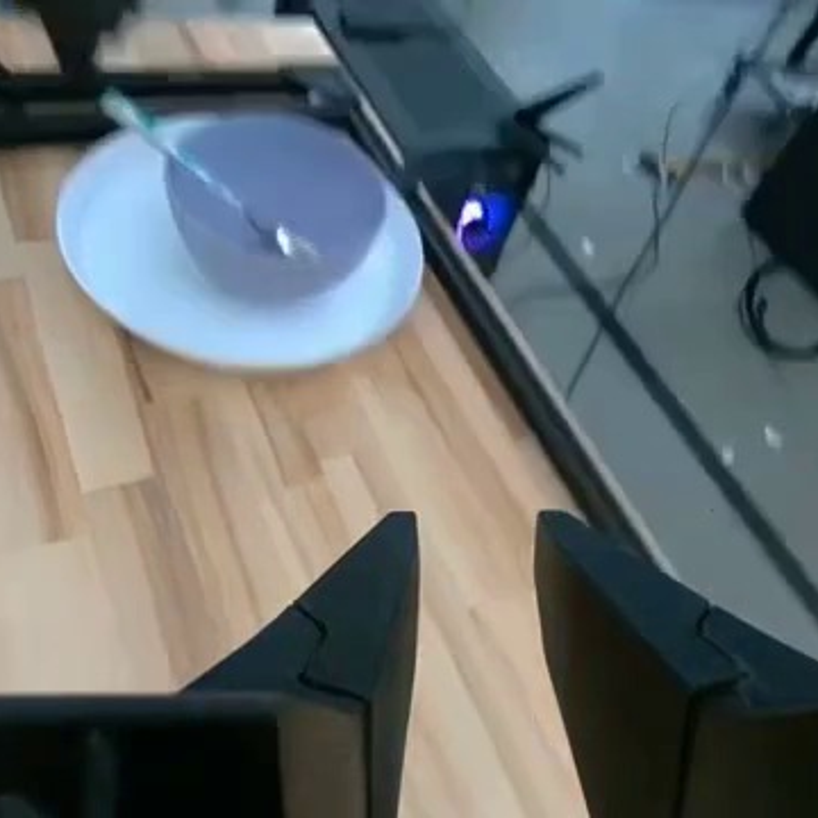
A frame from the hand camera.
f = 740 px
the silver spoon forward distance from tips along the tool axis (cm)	41.1
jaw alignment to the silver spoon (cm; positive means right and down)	-16.8, -4.5
